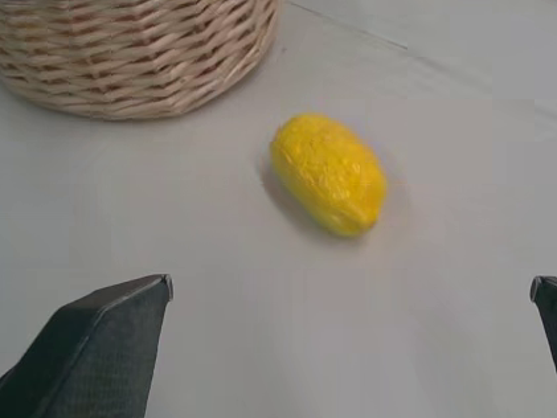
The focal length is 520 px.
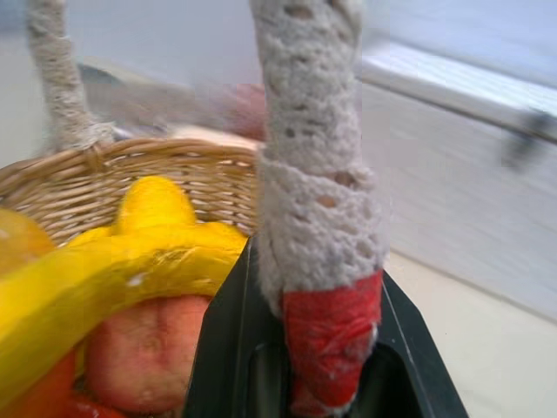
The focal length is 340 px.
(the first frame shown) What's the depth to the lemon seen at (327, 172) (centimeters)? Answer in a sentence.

Measured from the camera, the lemon seen at (327, 172) is 25.1 cm away.

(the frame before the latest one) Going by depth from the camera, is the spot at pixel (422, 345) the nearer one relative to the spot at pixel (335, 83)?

yes

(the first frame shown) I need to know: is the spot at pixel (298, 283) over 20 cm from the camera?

yes

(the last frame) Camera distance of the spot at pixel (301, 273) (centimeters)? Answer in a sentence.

The spot at pixel (301, 273) lies at roughly 5.7 cm from the camera.

